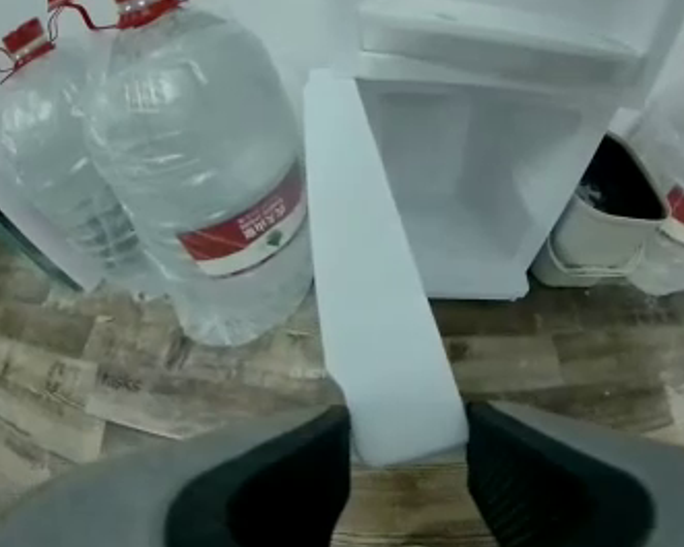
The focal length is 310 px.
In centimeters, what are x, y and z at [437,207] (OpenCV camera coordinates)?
(17.9, -12.8, 56.8)

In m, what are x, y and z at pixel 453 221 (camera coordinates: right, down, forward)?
(0.205, -0.097, 0.547)

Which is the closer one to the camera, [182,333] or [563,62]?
[563,62]

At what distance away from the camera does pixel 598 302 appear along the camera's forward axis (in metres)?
0.480

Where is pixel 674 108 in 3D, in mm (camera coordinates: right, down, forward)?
(521, -271, 283)

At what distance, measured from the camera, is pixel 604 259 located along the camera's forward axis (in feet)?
1.350

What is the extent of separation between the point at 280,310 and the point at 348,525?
35.3 centimetres

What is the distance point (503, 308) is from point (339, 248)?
0.482 meters

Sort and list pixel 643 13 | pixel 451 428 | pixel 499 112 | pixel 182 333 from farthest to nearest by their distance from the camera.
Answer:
pixel 182 333, pixel 499 112, pixel 643 13, pixel 451 428

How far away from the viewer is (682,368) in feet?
1.210

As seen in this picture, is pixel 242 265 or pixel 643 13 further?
pixel 242 265

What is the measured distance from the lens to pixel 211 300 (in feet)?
1.658

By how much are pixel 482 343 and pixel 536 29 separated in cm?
45.7

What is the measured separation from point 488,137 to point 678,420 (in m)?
0.622

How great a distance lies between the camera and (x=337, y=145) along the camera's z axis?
157 millimetres

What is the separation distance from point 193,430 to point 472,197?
640mm

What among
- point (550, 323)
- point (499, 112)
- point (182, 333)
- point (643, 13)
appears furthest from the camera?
point (182, 333)

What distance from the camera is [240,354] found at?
54.2 cm

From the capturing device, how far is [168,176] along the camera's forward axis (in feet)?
1.013

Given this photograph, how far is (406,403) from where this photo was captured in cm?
9.9

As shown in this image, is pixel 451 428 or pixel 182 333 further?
pixel 182 333

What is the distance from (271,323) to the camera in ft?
1.820

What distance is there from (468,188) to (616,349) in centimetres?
42.0
